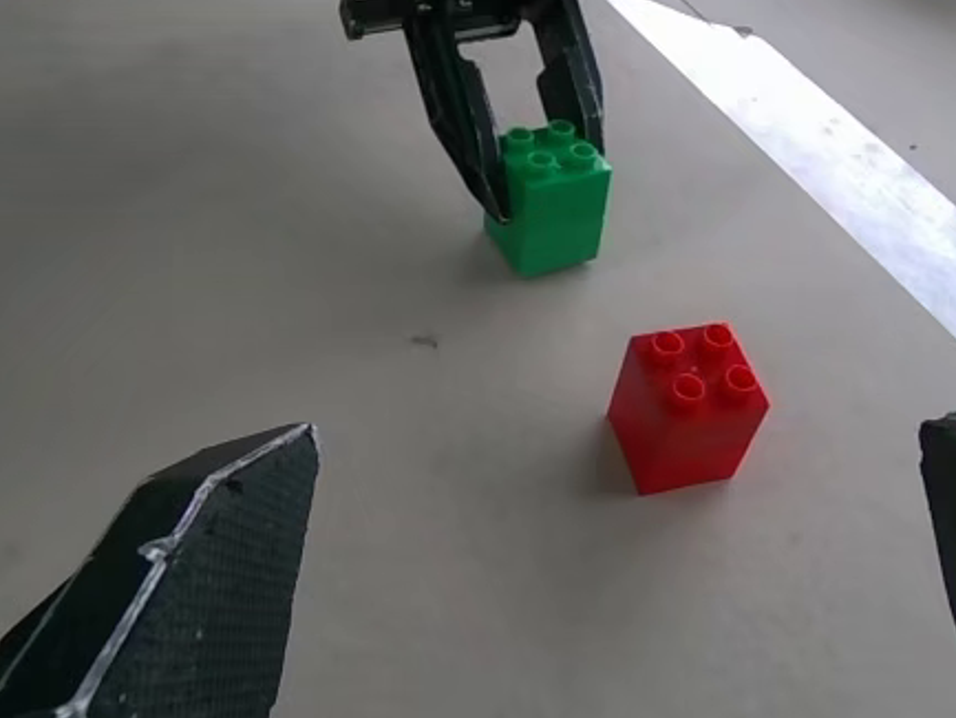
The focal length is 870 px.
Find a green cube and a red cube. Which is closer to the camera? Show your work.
Green cube: at (557, 173), depth ≈ 26.8 cm
Red cube: at (689, 405), depth ≈ 22.0 cm
Compare the depths: 22.0 < 26.8
Answer: red cube
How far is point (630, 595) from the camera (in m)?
0.225
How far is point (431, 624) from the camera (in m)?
0.213
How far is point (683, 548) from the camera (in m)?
0.235
